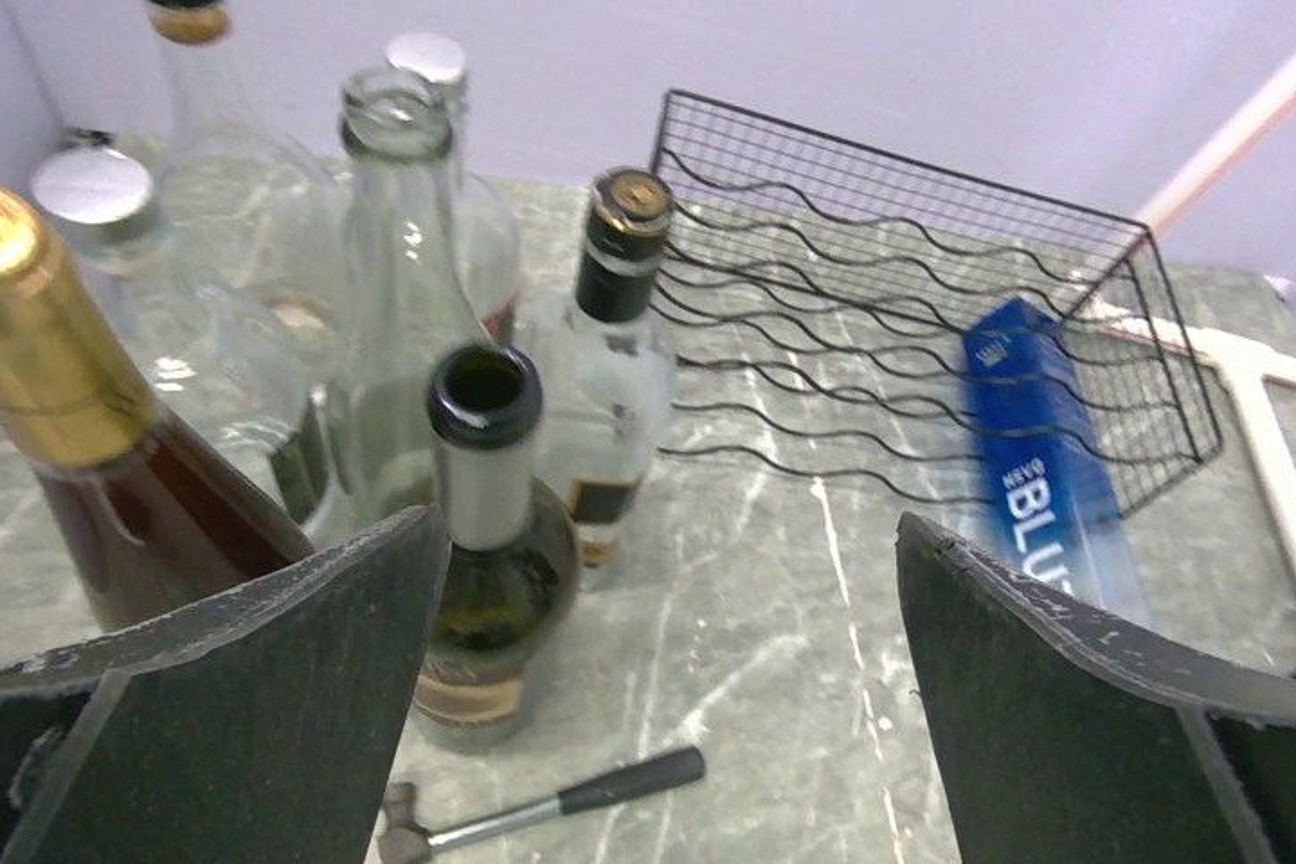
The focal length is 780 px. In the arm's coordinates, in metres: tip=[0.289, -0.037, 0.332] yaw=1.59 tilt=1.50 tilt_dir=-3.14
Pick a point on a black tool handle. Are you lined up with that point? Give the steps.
Black tool handle: at (668, 769)
Going straight down, the gripper lands at: (535, 809)
Gap right in the picture ≈ 0.068 m
Gap up in the picture ≈ 0.024 m
Picture right, in the arm's axes = (cos(yaw), sin(yaw)) = (cos(1.59), sin(1.59)) = (-0.019, 1.000)
Picture up, in the arm's axes = (-sin(yaw), cos(yaw)) = (-1.000, -0.019)
Move = gap right × picture right + gap up × picture up = 0.068 × (-0.019, 1.000) + 0.024 × (-1.000, -0.019) = (-0.025, 0.068) m
Goal = tip + move = (0.289, -0.037) + (-0.025, 0.068) = (0.264, 0.031) m
Length of the move = √((-0.025)² + 0.068²) = 0.072 m
Lined up (within 0.02 m)? 0.072 ≥ 0.02, so no
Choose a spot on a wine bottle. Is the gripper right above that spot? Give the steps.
Wine bottle: at (510, 531)
Going straight down, the gripper lands at: (535, 809)
Gap right in the picture ≈ -0.031 m
Gap up in the picture ≈ 0.039 m
Picture right, in the arm's axes = (cos(yaw), sin(yaw)) = (cos(1.59), sin(1.59)) = (-0.019, 1.000)
Picture up, in the arm's axes = (-sin(yaw), cos(yaw)) = (-1.000, -0.019)
Move = gap right × picture right + gap up × picture up = -0.031 × (-0.019, 1.000) + 0.039 × (-1.000, -0.019) = (-0.038, -0.032) m
Goal = tip + move = (0.289, -0.037) + (-0.038, -0.032) = (0.251, -0.069) m
Length of the move = √((-0.038)² + (-0.032)²) = 0.050 m
Lined up (within 0.02 m)? 0.050 ≥ 0.02, so no
